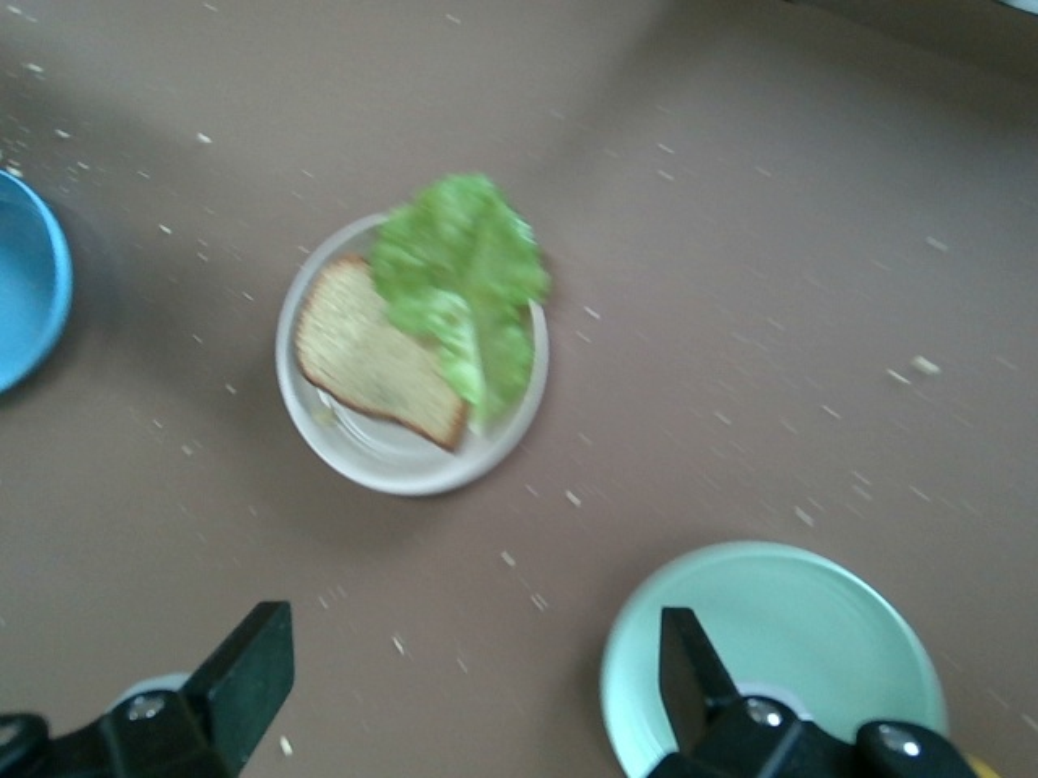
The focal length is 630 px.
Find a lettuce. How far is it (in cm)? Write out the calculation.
Pixel: (459, 274)
Edges: (404, 206), (532, 359)
Apparent size = √((532 - 404)² + (359 - 206)²) = 199 px
Physical size ≈ 13.7 cm
Distance from the camera = focal length · physical size / apparent size = 630 · 13.7 / 199 = 43.4 cm
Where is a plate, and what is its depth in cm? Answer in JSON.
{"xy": [805, 636], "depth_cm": 40.2}
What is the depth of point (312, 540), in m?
0.480
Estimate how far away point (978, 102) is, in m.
0.398
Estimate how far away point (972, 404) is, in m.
0.393
